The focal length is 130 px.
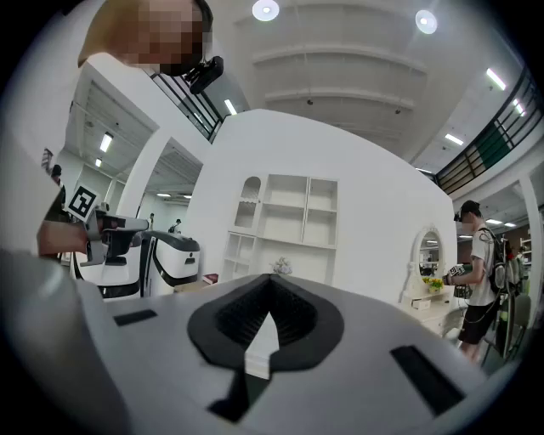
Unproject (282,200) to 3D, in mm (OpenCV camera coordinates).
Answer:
(121, -156, 1430)

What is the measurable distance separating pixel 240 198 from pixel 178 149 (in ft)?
5.35

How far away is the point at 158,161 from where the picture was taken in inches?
96.38

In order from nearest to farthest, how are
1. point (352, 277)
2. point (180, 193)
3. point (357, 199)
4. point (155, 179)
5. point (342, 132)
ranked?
point (352, 277) < point (357, 199) < point (342, 132) < point (155, 179) < point (180, 193)

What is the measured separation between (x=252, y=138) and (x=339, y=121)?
13.695 feet

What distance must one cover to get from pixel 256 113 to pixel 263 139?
90.8cm

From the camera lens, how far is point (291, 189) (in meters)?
1.44

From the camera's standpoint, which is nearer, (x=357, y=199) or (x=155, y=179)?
(x=357, y=199)

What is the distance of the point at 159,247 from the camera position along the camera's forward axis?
3.351 ft

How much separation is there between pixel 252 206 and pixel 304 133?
1.37 meters

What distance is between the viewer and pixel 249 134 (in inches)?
76.77

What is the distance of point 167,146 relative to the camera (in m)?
1.69

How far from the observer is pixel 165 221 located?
17.144ft

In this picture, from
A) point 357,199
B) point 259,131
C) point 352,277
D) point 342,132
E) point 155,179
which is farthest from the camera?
point 155,179

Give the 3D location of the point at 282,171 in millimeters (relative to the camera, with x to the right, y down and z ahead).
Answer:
(135, -539, 1561)

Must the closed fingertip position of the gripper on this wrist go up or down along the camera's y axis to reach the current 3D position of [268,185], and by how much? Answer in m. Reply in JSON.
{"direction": "up", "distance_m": 0.348}

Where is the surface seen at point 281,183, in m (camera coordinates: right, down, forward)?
(0.111, -0.346, 1.405)

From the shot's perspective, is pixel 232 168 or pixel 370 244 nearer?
pixel 370 244

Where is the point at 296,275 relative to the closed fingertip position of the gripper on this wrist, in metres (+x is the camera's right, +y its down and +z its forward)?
(0.253, 0.573, 1.102)

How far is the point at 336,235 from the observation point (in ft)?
3.27

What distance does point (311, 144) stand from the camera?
1.58 meters

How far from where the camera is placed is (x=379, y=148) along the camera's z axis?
1.34 metres

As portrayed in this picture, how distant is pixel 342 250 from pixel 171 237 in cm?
175.3

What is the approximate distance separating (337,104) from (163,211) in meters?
8.62

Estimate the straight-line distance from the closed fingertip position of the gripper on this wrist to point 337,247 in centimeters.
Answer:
105.5

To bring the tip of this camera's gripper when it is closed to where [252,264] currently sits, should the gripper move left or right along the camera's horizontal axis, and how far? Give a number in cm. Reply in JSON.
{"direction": "left", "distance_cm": 16.4}

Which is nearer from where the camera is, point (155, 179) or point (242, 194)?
point (242, 194)
